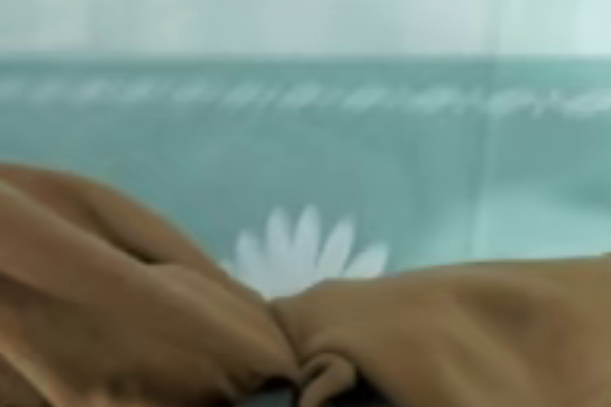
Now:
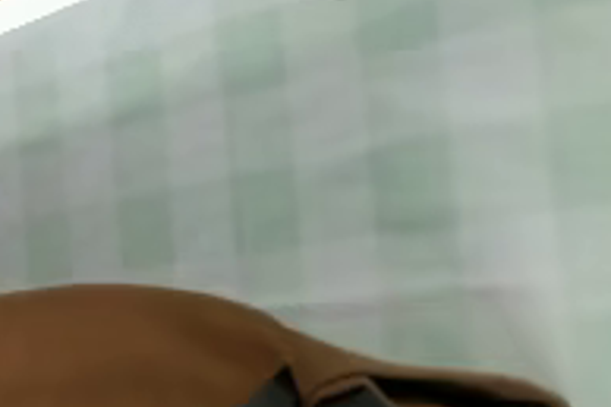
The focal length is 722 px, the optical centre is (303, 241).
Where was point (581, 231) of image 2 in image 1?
out of view
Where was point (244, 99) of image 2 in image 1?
out of view
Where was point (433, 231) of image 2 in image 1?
out of view
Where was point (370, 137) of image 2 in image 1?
out of view
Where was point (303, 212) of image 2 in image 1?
out of view
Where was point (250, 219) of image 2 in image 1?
out of view
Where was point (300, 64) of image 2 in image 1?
out of view
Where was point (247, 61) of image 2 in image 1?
out of view
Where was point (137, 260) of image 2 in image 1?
out of view
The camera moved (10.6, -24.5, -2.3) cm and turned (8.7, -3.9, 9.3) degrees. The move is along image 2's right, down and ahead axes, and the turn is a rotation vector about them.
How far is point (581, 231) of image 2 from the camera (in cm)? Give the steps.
Match in image 1: out of view, so can't triangulate
Estimated depth ≈ 29.2 cm
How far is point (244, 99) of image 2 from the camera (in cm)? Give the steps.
Match in image 1: out of view, so can't triangulate
Estimated depth ≈ 37.6 cm
